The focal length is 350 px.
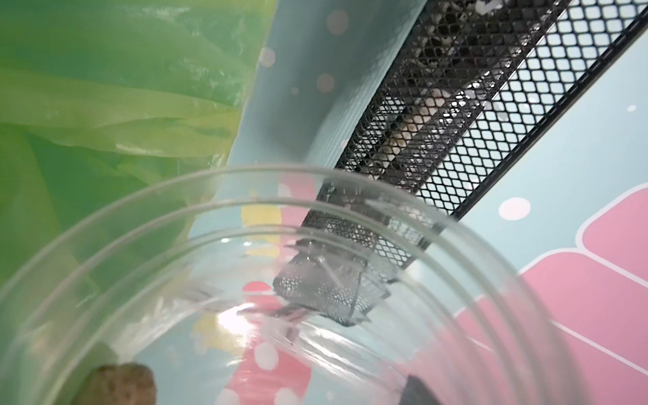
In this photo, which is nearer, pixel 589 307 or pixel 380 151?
pixel 380 151

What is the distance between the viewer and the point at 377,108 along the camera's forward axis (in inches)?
9.43

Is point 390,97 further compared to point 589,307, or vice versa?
point 589,307

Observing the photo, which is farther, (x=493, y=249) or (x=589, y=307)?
(x=589, y=307)

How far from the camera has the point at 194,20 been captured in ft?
0.436

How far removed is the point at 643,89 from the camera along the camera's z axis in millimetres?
381

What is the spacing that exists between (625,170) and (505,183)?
0.340 ft

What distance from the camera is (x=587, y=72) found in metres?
0.197

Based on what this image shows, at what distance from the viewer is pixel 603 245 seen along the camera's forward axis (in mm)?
482

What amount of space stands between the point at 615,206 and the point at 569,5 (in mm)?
339

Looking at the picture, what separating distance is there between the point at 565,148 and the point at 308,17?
0.296 m

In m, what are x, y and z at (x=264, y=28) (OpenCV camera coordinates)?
(-0.026, -0.068, 0.148)

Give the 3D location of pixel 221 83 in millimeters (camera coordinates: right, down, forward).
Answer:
(-46, -49, 150)

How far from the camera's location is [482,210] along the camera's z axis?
475 millimetres

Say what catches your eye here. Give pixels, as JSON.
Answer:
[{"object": "jar", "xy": [281, 372]}]

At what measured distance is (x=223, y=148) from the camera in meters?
0.161

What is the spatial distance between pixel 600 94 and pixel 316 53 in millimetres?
271

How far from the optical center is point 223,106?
0.154 metres
